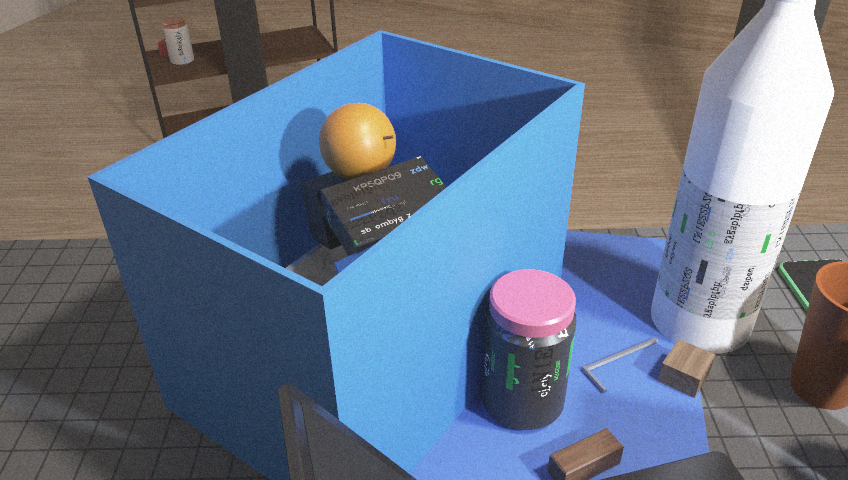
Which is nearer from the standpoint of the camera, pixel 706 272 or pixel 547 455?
pixel 547 455

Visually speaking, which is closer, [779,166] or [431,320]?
[431,320]

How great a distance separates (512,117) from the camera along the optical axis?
61.8 centimetres

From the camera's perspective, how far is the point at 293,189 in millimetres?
631

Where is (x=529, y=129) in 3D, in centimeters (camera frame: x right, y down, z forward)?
(7.3, -7.7, 51.2)

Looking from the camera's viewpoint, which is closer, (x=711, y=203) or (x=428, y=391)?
(x=428, y=391)

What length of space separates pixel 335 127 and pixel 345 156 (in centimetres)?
2.3

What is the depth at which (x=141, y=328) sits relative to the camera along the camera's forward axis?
0.544 meters

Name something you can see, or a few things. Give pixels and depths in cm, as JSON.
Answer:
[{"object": "hex key", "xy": [611, 359], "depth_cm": 63.0}]

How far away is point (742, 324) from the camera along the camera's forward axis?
2.043 ft

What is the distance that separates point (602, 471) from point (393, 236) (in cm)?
26.1

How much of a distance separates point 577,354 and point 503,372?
0.125m

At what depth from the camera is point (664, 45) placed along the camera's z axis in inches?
118.56

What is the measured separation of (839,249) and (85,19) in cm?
341.4

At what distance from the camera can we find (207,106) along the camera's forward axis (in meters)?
2.633

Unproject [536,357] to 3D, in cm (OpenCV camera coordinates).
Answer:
(7.9, 8.3, 52.1)

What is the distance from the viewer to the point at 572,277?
724 mm

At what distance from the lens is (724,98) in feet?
1.699
